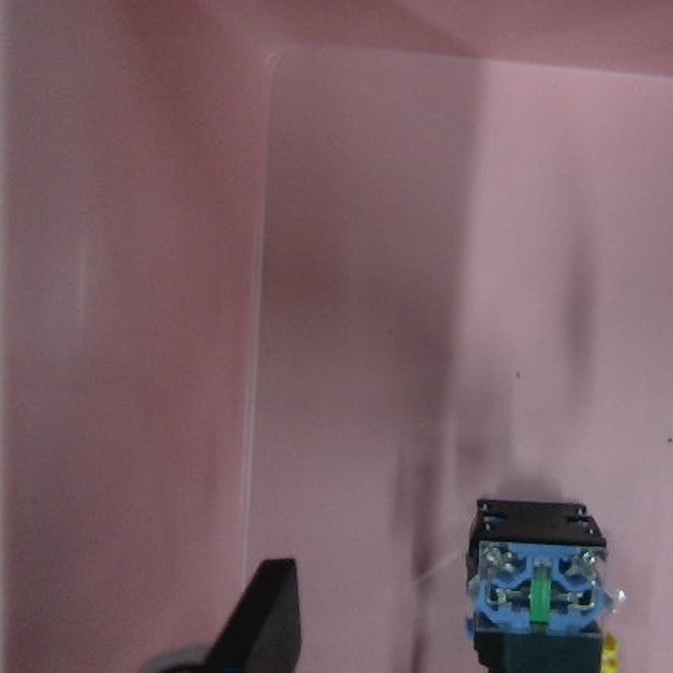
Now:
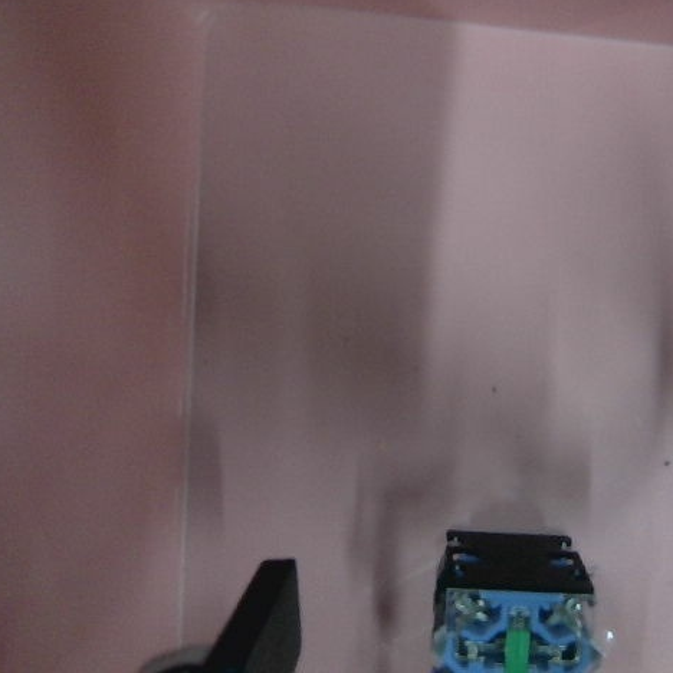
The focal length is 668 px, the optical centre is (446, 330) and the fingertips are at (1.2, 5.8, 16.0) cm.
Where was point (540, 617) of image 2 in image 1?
[560, 568]
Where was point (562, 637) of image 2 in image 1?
[579, 585]
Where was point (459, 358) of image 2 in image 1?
[487, 348]
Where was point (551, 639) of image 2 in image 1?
[570, 587]
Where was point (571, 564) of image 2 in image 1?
[586, 525]
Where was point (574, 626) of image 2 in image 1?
[589, 576]
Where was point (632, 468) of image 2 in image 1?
[639, 444]
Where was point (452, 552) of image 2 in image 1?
[482, 515]
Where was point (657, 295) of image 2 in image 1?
[659, 292]
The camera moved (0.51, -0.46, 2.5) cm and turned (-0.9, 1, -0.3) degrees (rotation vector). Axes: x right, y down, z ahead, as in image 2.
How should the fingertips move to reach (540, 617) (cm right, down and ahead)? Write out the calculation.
Match in image 1: (560, 568)
Lens distortion: small
Corrected for the turn = (560, 568) rotated by (0.9, -1, 0.3) degrees = (546, 556)
Disparity in y = 556 − 617 = -61 px
Pixels from centre = 556 − 330 = 226 px
Depth = (focal length × move down − pixels from centre × move ahead) / disparity = (668 × (-0.46) − 226 × 2.5) / (-61) = (-307.28 − 565) / (-61) = -872.28 / (-61) = 14.3 cm
Right of the camera = (x − centre x) × depth / focal length = (540 − 446) × 14.3 / 668 = 2.0 cm
Down from the camera = (y − centre y) × depth / focal length = (617 − 330) × 14.3 / 668 = 6.1 cm
Offset = (right, down, depth) − fingertips = (2.0, 6.1, 14.3) − (1.2, 5.8, 16.0) = (0.8, 0.3, -1.7) cm
Is that point where the fingertips would close? yes
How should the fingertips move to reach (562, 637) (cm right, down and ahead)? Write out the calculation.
Match in image 1: (579, 585)
Lens distortion: small
Corrected for the turn = (579, 585) rotated by (0.9, -1, 0.3) degrees = (565, 573)
Disparity in y = 573 − 637 = -64 px
Pixels from centre = 573 − 330 = 243 px
Depth = (focal length × move down − pixels from centre × move ahead) / disparity = (668 × (-0.46) − 243 × 2.5) / (-64) = (-307.28 − 607.5) / (-64) = -914.78 / (-64) = 14.3 cm
Right of the camera = (x − centre x) × depth / focal length = (562 − 446) × 14.3 / 668 = 2.5 cm
Down from the camera = (y − centre y) × depth / focal length = (637 − 330) × 14.3 / 668 = 6.6 cm
Offset = (right, down, depth) − fingertips = (2.5, 6.6, 14.3) − (1.2, 5.8, 16.0) = (1.3, 0.8, -1.7) cm
Is that point where the fingertips would close? yes
